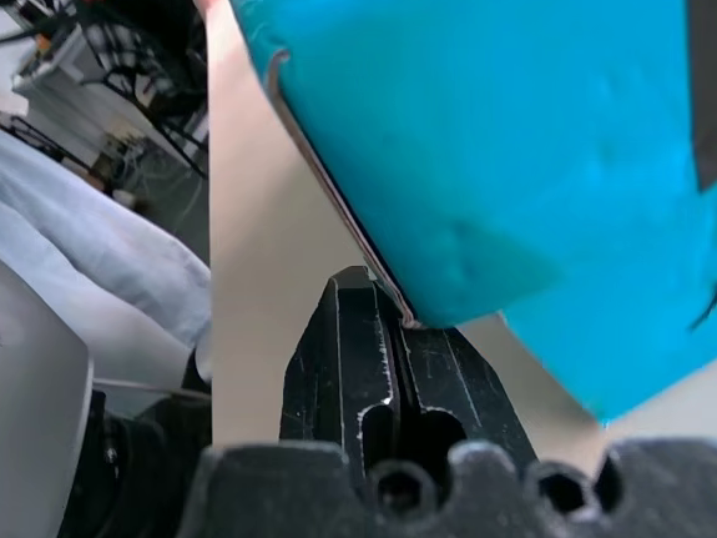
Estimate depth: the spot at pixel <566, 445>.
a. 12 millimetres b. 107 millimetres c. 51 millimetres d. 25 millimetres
b
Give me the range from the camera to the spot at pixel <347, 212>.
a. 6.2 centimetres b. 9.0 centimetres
a
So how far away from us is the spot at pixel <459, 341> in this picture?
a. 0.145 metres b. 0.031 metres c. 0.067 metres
c
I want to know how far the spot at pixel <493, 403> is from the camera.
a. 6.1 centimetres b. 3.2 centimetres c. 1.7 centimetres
a
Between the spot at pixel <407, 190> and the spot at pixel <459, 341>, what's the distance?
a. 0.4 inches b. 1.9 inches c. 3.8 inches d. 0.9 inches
d
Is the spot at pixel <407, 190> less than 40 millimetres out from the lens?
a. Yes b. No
b
